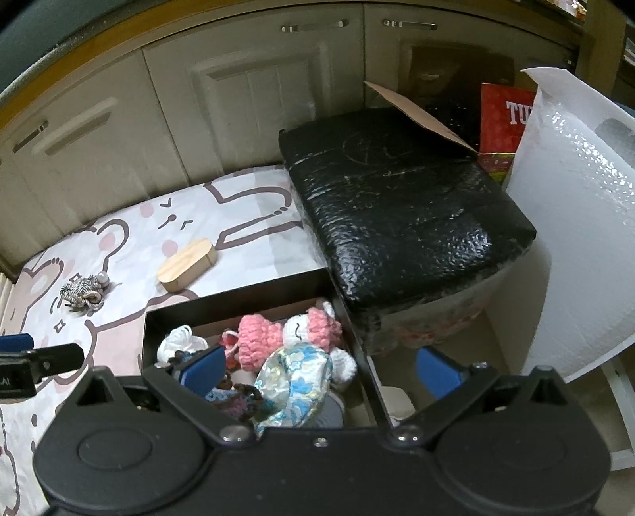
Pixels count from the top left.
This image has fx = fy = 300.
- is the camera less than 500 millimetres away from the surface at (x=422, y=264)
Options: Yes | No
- Yes
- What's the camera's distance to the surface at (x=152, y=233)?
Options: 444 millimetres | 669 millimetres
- 444 millimetres
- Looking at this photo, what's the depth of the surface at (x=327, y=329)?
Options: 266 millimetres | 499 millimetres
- 266 millimetres
